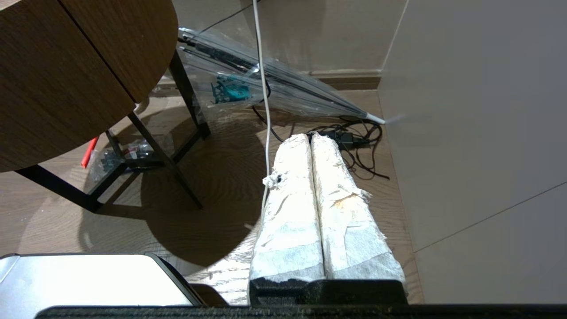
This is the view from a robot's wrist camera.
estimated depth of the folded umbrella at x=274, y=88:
78 cm
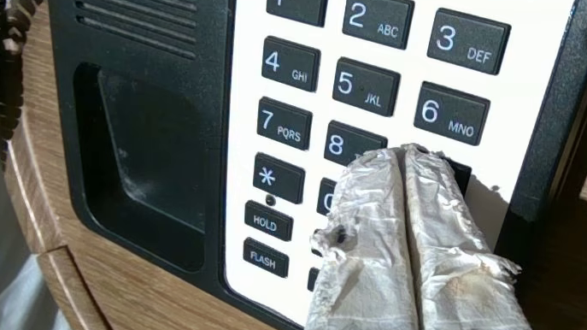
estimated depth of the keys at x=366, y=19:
12 cm
